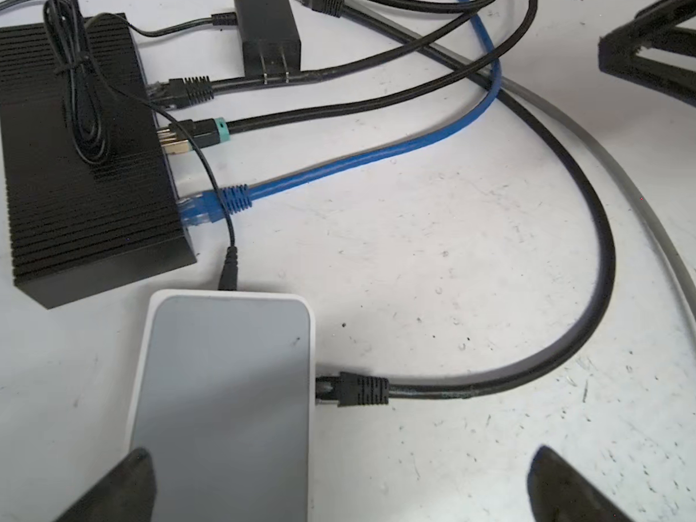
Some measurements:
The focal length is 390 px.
If a scanner bar swept this photo starting at its right side, which would it pass over later, the white switch at [225, 431] or the black plug at [352, 390]?
=> the white switch
Splitting the picture with one vertical line so the white switch at [225, 431] and the black plug at [352, 390] land on different sides, which side gets the black plug at [352, 390]: right or left?
=> right
